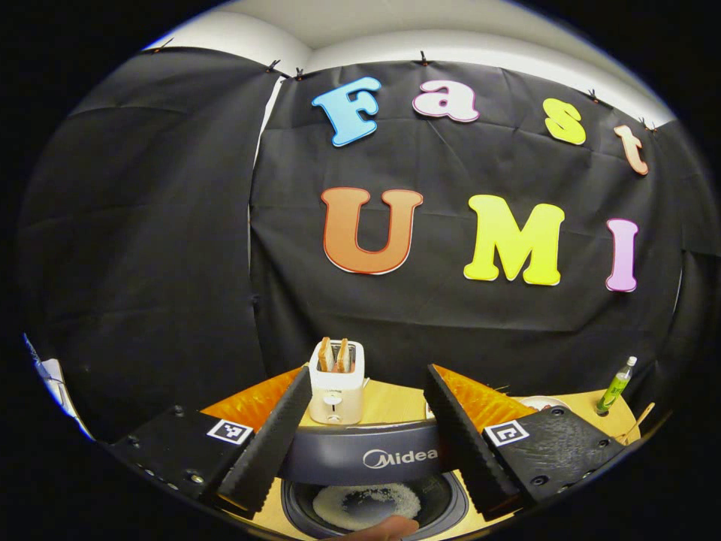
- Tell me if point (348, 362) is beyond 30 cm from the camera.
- Yes.
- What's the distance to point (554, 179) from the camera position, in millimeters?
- ~542 mm.
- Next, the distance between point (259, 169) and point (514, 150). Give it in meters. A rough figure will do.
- ~0.89 m.
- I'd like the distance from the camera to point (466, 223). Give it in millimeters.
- ~668 mm.
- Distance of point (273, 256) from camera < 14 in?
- No.
